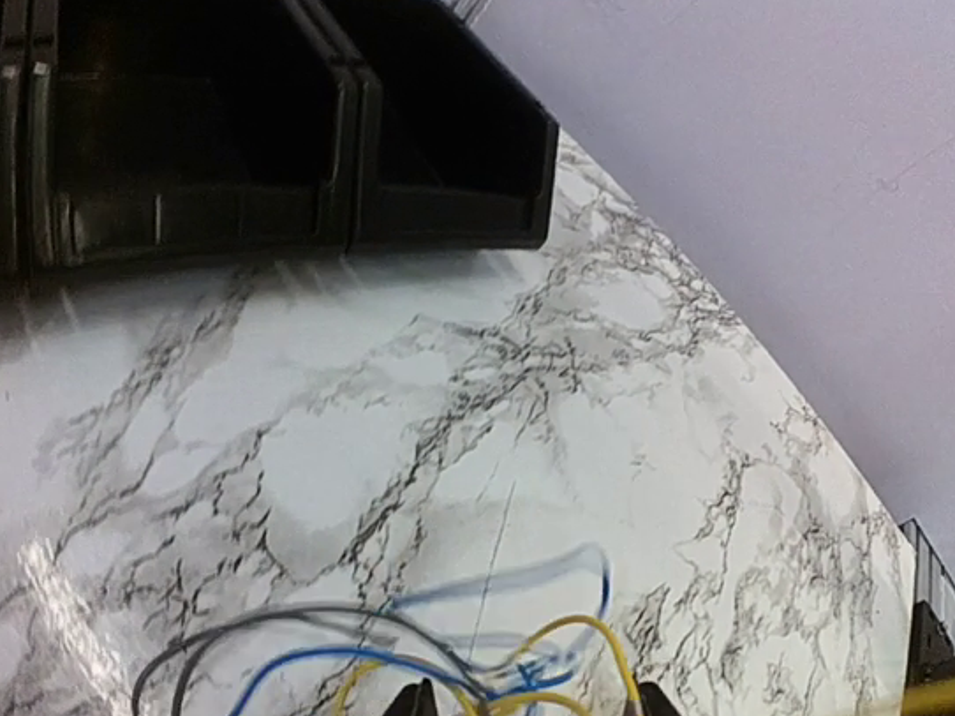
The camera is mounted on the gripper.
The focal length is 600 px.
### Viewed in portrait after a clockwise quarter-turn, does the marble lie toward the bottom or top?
top

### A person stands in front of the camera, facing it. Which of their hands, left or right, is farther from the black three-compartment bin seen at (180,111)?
left

